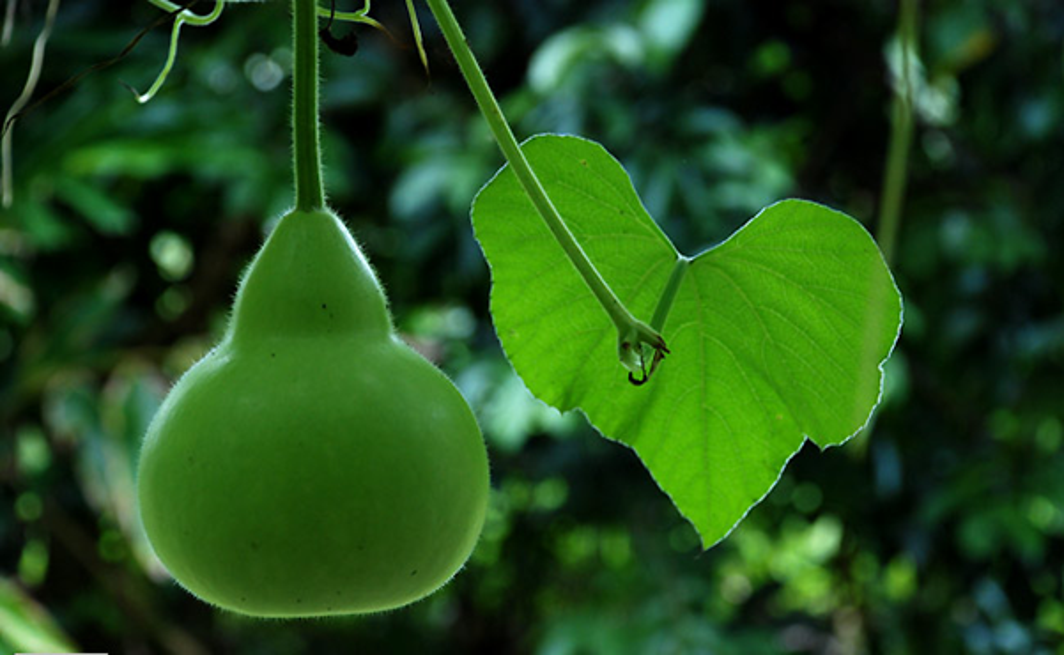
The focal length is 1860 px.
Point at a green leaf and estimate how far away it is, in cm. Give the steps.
Location: (721, 328)
Endpoints: (473, 222), (870, 409)
Span in pixels = sqrt((870 - 473)**2 + (409 - 222)**2) = 439 px
True span ~ 16.6 cm
Distance from the camera = focal length * true span / span in pixels = 1860 * 16.6 / 439 = 70.3 cm
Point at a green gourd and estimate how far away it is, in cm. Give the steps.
Location: (312, 448)
Endpoints: (308, 211), (312, 615)
Span in pixels = sqrt((312 - 308)**2 + (615 - 211)**2) = 404 px
True span ~ 12.7 cm
Distance from the camera = focal length * true span / span in pixels = 1860 * 12.7 / 404 = 58.5 cm
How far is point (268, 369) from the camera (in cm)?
59.3
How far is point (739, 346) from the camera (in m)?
0.704
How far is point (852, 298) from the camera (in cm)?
67.6
